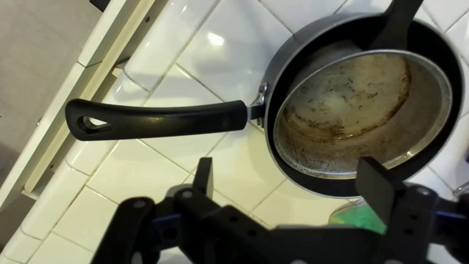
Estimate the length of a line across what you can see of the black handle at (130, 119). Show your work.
Real size: about 15.0 cm
Endpoints: (66, 119), (246, 121)
Size in the image = sqrt((246 - 66)^2 + (121 - 119)^2) = 180 px
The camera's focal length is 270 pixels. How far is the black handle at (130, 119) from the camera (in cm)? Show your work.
Distance from the camera = focal length * real size / size in the image = 270 * 15.0 / 180 = 22.5 cm
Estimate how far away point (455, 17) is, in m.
0.30
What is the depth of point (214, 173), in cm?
38.2
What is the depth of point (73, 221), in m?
0.41
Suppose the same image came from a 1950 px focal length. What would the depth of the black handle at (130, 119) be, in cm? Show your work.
Distance from the camera = focal length * real size / size in the image = 1950 * 15.0 / 180 = 162.5 cm
